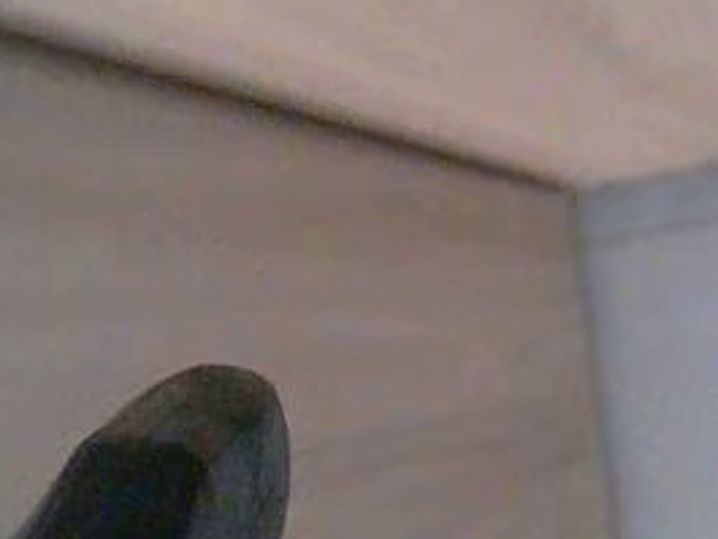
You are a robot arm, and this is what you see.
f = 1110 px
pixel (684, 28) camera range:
37 cm
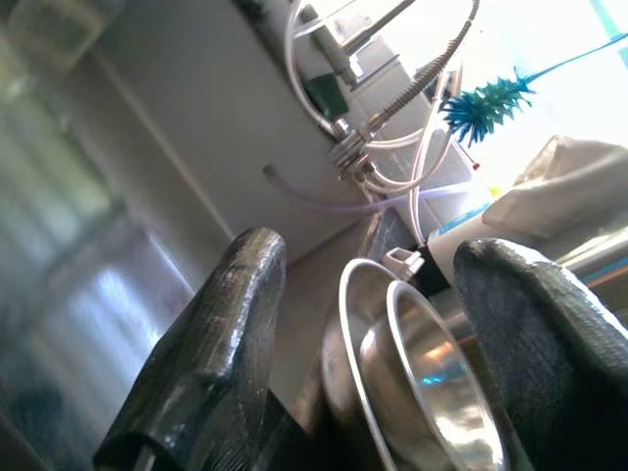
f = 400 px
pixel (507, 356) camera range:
8 cm
